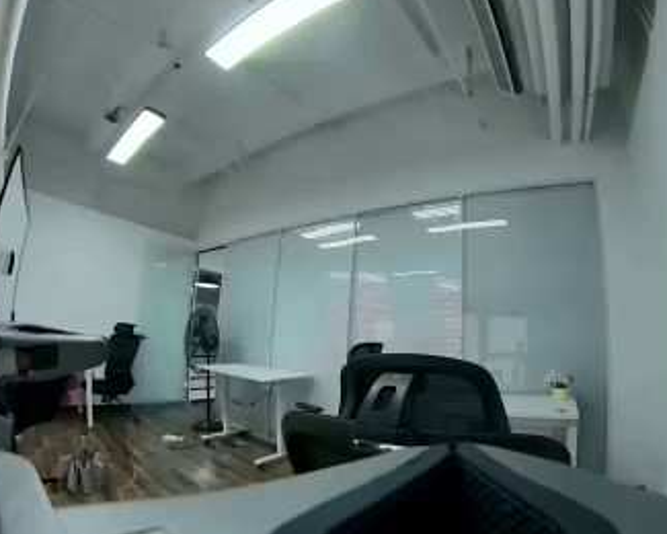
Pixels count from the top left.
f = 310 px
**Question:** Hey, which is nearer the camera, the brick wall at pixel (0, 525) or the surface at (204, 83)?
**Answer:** Not in the image.

**Question:** Guess how far the surface at (577, 385) is from the lens. Use centimeters.
**Answer:** Approx. 150 centimetres.

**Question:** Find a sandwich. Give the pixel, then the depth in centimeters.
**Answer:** No sandwich in view.

